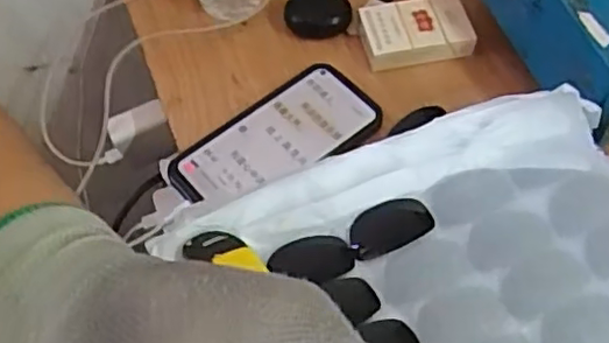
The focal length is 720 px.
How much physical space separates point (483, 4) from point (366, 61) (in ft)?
0.36

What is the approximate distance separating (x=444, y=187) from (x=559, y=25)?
155 mm

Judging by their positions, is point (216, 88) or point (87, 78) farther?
point (87, 78)

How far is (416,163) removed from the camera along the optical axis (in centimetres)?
45.8

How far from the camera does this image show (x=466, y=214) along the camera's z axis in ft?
1.50

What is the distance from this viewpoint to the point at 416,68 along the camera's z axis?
24.04 inches

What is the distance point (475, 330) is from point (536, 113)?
0.500 feet

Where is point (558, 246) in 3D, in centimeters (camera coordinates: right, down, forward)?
(15.8, 4.7, 44.6)

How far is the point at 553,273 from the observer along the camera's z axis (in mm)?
435

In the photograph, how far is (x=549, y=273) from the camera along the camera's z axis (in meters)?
0.43

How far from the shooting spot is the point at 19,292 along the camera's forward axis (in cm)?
20.4

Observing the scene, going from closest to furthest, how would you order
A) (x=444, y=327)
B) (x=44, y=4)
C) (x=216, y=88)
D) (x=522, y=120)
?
(x=444, y=327), (x=522, y=120), (x=216, y=88), (x=44, y=4)

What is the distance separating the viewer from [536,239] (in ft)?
1.47

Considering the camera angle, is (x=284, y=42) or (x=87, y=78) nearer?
(x=284, y=42)

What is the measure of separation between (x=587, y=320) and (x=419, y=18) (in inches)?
11.81

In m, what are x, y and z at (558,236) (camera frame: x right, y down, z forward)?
(0.160, 0.041, 0.450)

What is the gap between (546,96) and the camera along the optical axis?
1.535ft

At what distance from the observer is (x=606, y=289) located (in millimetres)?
429

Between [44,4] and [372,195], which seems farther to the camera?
[44,4]

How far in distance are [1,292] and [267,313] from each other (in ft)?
0.26

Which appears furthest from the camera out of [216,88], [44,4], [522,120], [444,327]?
[44,4]

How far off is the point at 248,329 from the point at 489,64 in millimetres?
476

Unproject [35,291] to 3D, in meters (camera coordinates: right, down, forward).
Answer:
(-0.075, 0.033, 0.202)
